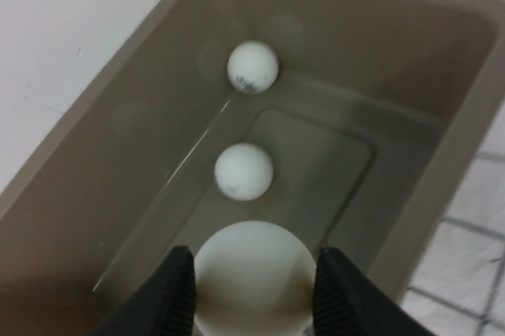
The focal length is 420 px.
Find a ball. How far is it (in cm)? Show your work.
Pixel: (252, 67)
Endpoints: (232, 84), (273, 51)
Size in the image = sqrt((273 - 232)**2 + (84 - 51)**2) = 53 px
True size ~ 4.1 cm
Depth = focal length * true size / size in the image = 420 * 4.1 / 53 = 32.5 cm
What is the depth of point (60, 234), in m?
0.29
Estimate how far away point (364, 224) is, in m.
0.27
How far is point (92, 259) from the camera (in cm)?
31.2
